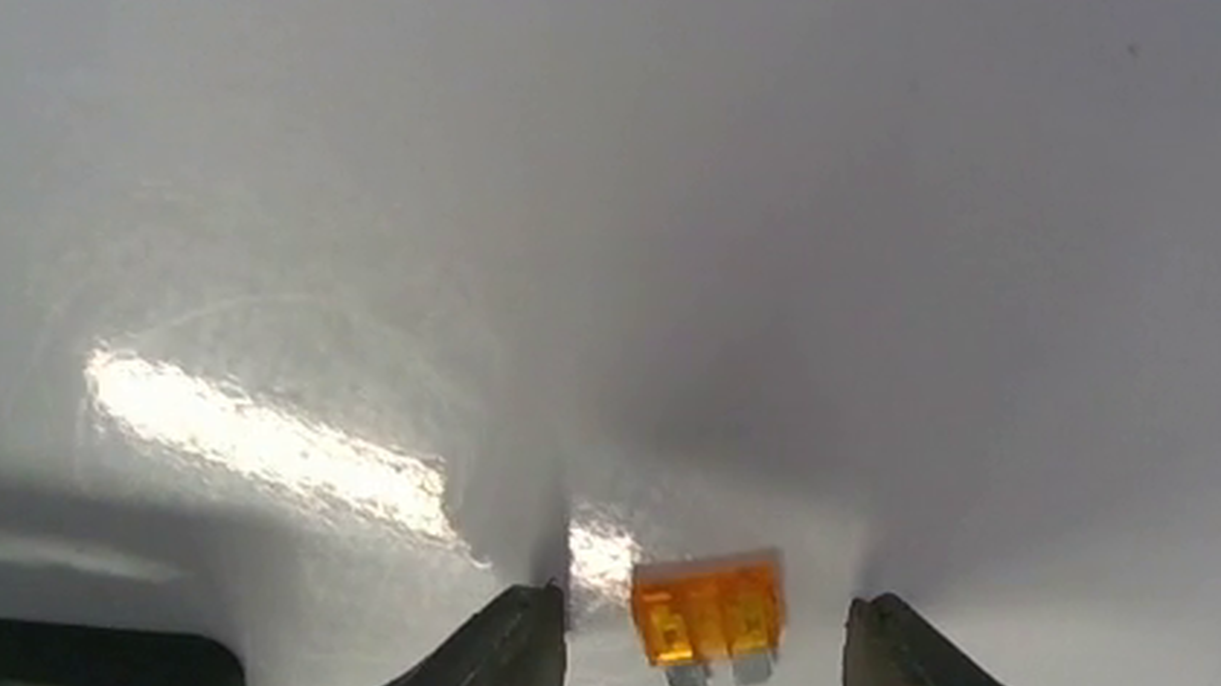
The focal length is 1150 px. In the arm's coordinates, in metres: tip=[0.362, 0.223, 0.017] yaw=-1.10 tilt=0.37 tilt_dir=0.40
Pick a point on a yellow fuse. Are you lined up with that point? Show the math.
Yellow fuse: pixel (704, 611)
Going straight down, the gripper lands at: (680, 613)
Gap right in the image: about 0.002 m
Gap up in the image: about 0.000 m
Image right, in the arm's axes = (cos(yaw), sin(yaw)) = (cos(-1.10), sin(-1.10)) = (0.454, -0.891)
Image up, in the arm's axes = (-sin(yaw), cos(yaw)) = (0.891, 0.454)
Move = gap right * image right + gap up * image up = 0.002 * (0.454, -0.891) + 0.000 * (0.891, 0.454) = (0.001, -0.002) m
Target = tip + move = (0.362, 0.223) + (0.001, -0.002) = (0.363, 0.221) m
Distance to move = sqrt(0.001^2 + (-0.002)^2) = 0.002 m
Lined up (within 0.02 m)? 0.002 < 0.02, so yes
